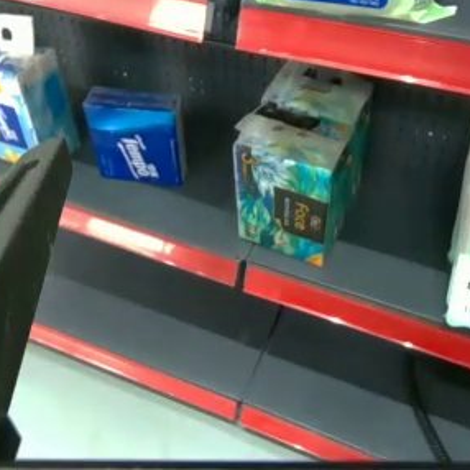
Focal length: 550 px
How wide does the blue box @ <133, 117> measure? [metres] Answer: 0.141 m
